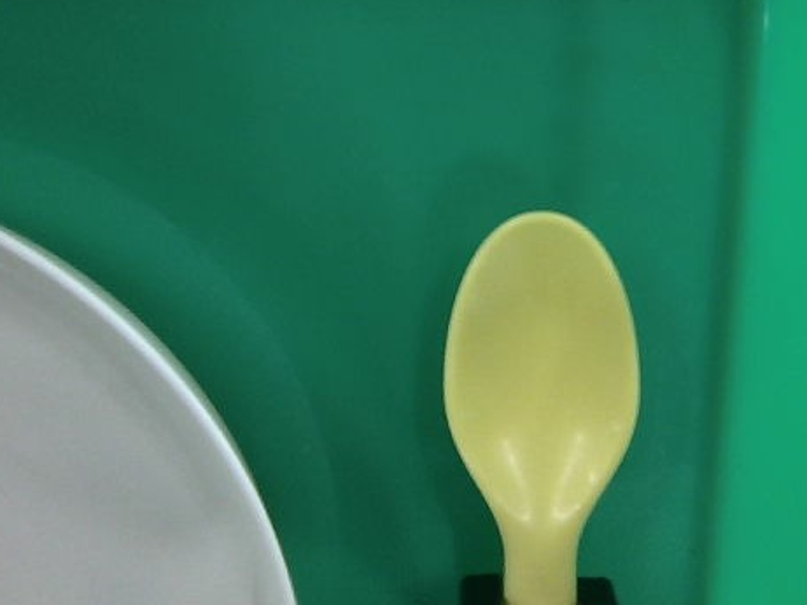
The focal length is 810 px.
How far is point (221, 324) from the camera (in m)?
0.157
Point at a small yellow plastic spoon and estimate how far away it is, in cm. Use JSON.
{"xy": [540, 352], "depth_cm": 15.1}
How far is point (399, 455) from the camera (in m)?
0.164
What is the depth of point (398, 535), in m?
0.167
